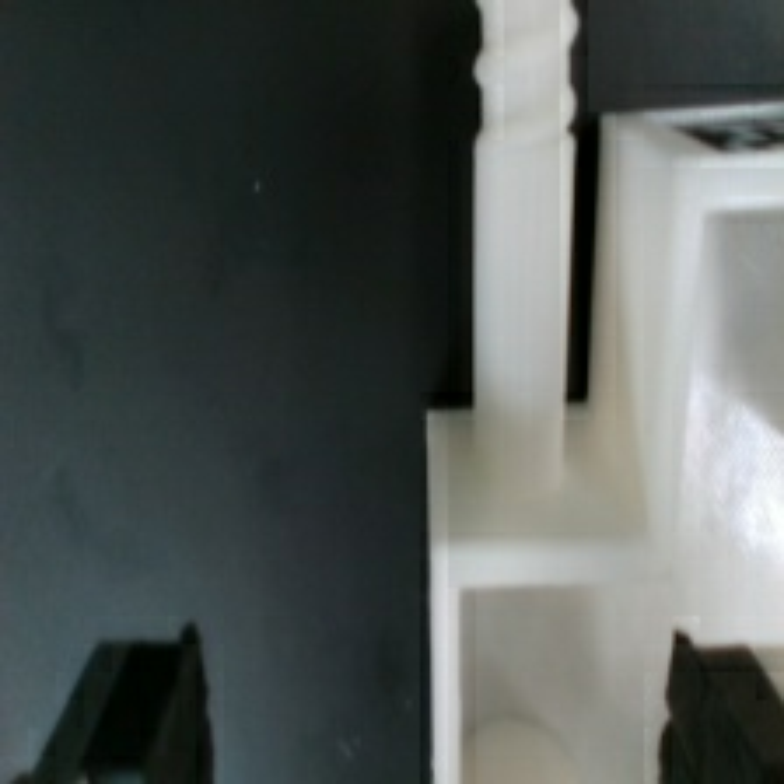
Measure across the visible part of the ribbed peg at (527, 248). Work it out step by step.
Real size ≈ 1.3 cm
Edge pixels: (477, 247), (568, 249)
Apparent size = sqrt((568 - 477)^2 + (249 - 247)^2) = 91 px
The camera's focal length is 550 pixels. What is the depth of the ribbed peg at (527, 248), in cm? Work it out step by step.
Distance from the camera = focal length * real size / apparent size = 550 * 1.3 / 91 = 7.9 cm
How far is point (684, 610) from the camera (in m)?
0.12
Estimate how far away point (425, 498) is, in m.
0.11
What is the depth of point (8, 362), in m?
0.11
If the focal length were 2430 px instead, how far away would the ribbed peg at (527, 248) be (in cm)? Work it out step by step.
Distance from the camera = focal length * real size / apparent size = 2430 * 1.3 / 91 = 34.7 cm
